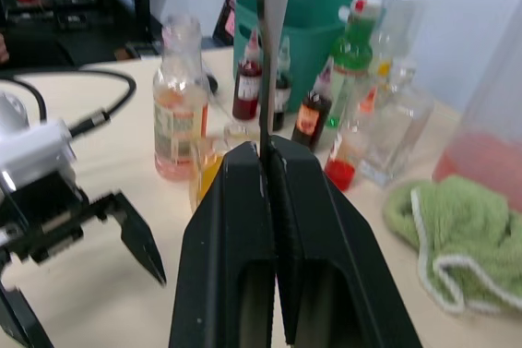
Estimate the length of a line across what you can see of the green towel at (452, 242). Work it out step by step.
Actual size ≈ 13.6 cm
Edges: (452, 176), (452, 311)
Apparent size = 311 - 176 = 135 px
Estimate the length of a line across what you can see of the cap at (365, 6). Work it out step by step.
Actual size ≈ 3.7 cm
Edges: (351, 5), (380, 9)
Apparent size = √((380 - 351)² + (9 - 5)²) = 29 px
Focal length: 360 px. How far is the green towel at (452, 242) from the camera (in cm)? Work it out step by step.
Distance = focal length · actual size / apparent size = 360 · 13.6 / 135 = 36.3 cm
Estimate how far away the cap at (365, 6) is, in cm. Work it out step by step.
Distance = focal length · actual size / apparent size = 360 · 3.7 / 29 = 45.9 cm
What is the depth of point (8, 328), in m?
0.194
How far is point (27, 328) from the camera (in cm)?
18.9
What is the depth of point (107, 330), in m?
0.298
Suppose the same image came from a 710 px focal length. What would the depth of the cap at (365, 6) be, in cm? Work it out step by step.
Distance = focal length · actual size / apparent size = 710 · 3.7 / 29 = 90.6 cm
